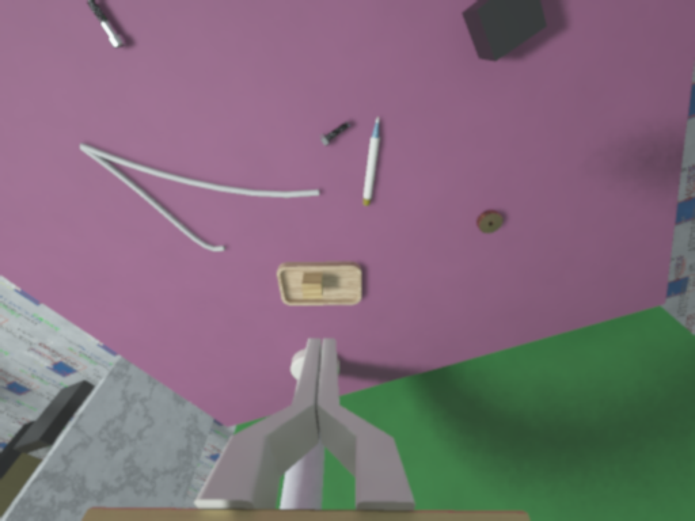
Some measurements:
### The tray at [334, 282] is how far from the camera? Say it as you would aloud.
Nineteen inches.

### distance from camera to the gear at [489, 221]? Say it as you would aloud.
Sixteen inches.

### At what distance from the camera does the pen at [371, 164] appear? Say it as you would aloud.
Fourteen inches.

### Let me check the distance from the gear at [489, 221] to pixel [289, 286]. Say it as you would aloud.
Twelve inches.

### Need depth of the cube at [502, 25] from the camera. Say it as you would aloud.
Ten inches.

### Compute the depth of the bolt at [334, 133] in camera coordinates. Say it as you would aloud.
Thirteen inches.

